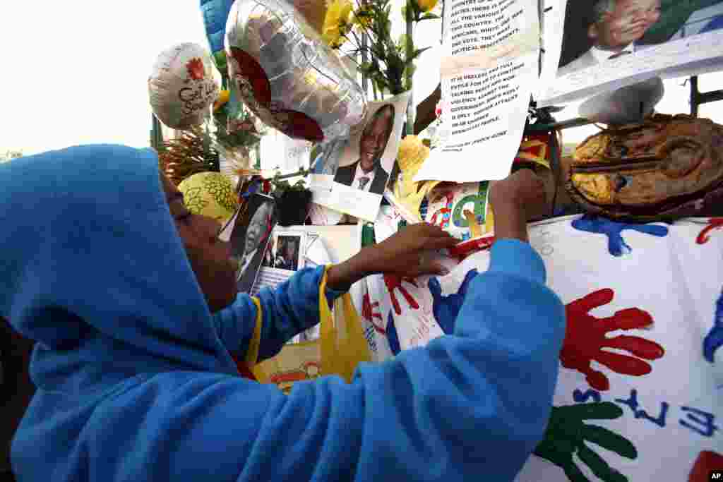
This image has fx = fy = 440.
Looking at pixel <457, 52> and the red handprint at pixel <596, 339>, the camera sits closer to the red handprint at pixel <596, 339>.
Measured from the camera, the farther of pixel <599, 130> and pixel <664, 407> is pixel <599, 130>.
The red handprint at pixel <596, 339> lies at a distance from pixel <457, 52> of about 623 mm.
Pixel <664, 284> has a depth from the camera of 674 mm.
